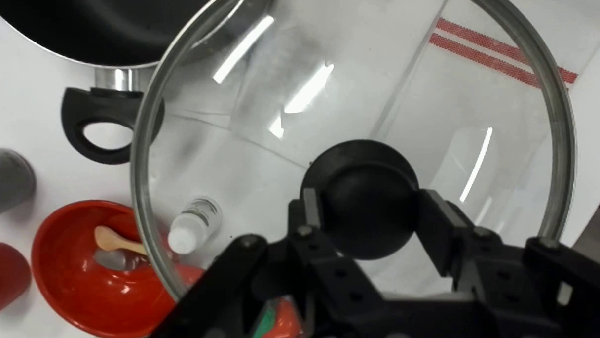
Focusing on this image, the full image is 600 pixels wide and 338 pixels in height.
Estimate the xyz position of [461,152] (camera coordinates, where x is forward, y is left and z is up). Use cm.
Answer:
(37.0, -16.5, 1.6)

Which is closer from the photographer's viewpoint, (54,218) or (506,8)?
(506,8)

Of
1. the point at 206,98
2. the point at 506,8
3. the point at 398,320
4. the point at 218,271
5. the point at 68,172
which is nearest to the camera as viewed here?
the point at 398,320

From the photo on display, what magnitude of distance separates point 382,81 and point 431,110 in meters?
0.057

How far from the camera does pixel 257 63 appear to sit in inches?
14.47

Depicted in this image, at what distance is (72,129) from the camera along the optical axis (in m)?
0.287

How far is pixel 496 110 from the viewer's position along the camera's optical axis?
0.357 m

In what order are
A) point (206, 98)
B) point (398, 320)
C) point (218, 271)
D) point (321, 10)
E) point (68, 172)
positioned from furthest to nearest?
point (68, 172) > point (206, 98) > point (321, 10) > point (218, 271) > point (398, 320)

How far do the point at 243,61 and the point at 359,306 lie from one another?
1.064 feet

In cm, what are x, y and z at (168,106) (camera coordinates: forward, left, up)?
(38.7, 14.0, 6.6)

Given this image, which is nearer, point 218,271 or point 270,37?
point 218,271

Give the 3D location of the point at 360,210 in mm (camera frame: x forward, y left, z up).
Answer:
(158, -27, -18)

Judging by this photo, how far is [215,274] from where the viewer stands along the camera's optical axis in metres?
0.102

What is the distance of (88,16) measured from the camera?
1.179 ft

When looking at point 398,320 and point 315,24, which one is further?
point 315,24

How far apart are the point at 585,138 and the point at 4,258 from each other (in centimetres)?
64.9

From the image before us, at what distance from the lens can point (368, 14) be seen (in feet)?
1.134

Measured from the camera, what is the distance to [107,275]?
1.441 ft

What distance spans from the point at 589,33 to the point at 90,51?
0.448 meters

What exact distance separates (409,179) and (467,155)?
0.242 meters

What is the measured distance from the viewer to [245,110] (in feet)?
1.249

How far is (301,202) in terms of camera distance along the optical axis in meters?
0.153

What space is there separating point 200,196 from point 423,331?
1.163ft
